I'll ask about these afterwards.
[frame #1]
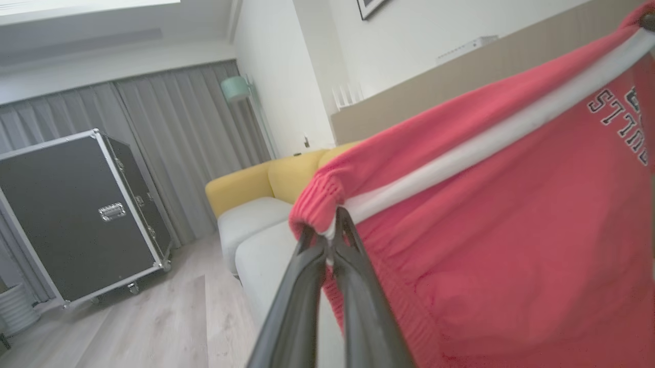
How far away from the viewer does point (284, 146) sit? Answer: 2.82 meters
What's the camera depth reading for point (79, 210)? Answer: 1.75 meters
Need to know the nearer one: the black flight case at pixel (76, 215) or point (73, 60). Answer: The black flight case at pixel (76, 215)
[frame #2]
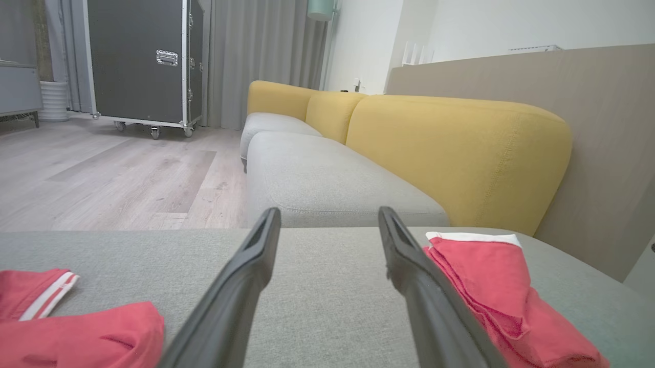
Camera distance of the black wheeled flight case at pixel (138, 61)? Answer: 1.94 meters
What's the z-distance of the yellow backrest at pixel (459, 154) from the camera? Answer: 0.79 meters
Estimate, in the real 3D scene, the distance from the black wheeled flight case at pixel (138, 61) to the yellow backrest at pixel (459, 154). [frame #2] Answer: 2.44 meters
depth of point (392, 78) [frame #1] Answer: 1.50 meters
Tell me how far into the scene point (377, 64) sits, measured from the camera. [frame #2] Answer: 1.94 meters
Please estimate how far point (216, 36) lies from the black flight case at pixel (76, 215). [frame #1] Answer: 2.52 meters
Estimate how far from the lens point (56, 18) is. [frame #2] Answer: 2.32 meters
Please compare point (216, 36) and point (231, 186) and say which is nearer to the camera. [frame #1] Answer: Point (231, 186)
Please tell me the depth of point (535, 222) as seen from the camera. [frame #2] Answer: 0.80 meters
